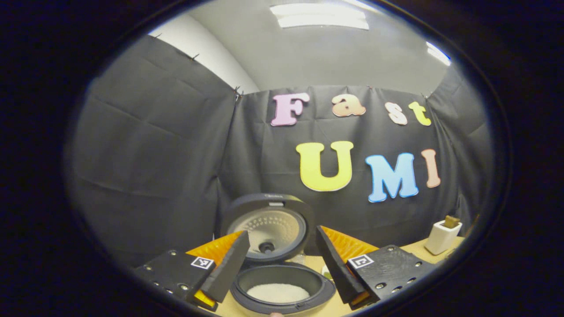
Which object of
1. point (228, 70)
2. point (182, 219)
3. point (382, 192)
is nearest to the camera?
point (182, 219)

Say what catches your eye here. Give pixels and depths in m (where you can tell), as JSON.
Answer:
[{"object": "rice cooker", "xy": [282, 286]}, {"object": "desk", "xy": [414, 246]}, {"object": "toaster", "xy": [442, 237]}, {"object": "lid", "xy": [269, 229], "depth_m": 0.337}]

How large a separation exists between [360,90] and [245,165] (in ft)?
3.774

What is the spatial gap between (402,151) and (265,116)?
1.074 m

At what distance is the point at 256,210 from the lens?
0.289 meters

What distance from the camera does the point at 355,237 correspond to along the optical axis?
0.652m

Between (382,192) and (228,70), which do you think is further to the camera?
(228,70)

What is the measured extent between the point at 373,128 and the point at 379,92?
0.450 meters

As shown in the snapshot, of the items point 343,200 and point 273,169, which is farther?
point 273,169

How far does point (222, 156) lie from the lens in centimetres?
95.8

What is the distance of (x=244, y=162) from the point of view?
91.7cm

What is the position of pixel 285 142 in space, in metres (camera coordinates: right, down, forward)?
(0.030, -0.151, 0.949)

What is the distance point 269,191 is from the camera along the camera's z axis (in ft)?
2.770

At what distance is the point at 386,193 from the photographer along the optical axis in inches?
26.70

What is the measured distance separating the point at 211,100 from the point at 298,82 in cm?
184.0

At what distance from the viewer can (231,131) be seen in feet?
3.381

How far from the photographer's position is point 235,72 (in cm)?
167.5

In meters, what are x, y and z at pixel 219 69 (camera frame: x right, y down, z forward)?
(-0.823, -1.387, 1.347)
